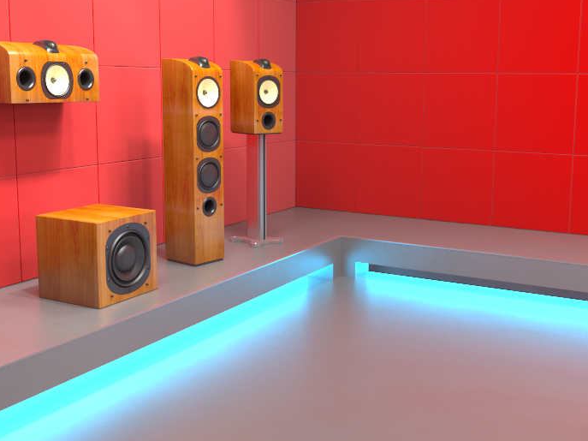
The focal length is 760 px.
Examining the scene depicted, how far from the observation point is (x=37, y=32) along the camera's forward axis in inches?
138

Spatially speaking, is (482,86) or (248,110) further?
(482,86)

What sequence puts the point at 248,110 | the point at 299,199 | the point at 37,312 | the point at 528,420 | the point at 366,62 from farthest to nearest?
1. the point at 299,199
2. the point at 366,62
3. the point at 248,110
4. the point at 37,312
5. the point at 528,420

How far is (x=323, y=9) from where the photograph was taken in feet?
17.5

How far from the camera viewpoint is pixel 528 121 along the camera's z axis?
4.73 metres

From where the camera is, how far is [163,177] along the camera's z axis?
172 inches

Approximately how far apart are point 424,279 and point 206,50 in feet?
6.30

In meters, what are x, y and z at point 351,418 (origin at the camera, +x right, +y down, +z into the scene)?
(0.21, 0.70, 2.73)

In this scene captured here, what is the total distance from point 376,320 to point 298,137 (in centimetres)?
214

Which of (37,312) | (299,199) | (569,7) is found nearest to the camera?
(37,312)

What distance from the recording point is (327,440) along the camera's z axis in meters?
2.56

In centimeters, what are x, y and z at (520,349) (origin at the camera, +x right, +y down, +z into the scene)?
(102, 58, 339)

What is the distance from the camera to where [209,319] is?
3.84m

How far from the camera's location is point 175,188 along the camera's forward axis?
3.89 meters

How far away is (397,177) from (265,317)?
180 centimetres

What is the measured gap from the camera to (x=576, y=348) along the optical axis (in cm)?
341

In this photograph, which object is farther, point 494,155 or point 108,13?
point 494,155

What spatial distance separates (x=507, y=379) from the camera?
306 centimetres

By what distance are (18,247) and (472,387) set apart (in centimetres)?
211

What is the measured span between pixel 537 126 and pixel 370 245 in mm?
1320

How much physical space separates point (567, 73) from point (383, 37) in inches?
49.9

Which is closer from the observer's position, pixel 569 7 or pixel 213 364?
pixel 213 364

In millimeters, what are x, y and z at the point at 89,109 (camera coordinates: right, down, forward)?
(-1022, -559, 3839)
